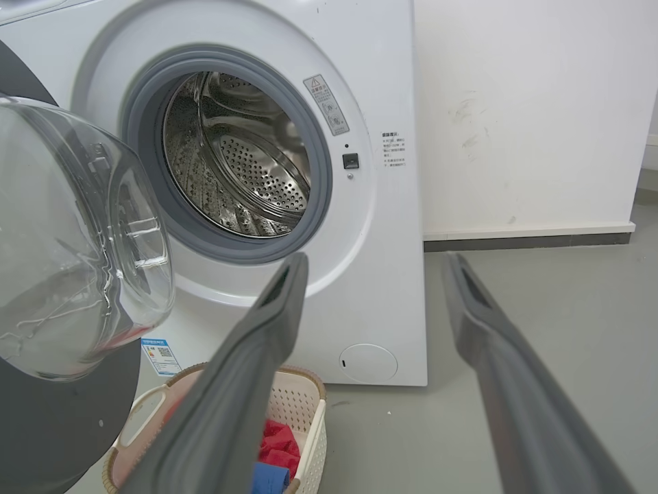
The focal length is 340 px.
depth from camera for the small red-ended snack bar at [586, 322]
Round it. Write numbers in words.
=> not visible
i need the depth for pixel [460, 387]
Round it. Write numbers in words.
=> sixty-seven centimetres
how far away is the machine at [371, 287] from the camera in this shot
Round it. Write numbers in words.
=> fifty-six centimetres
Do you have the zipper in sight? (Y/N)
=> N
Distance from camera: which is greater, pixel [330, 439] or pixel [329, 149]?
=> pixel [330, 439]
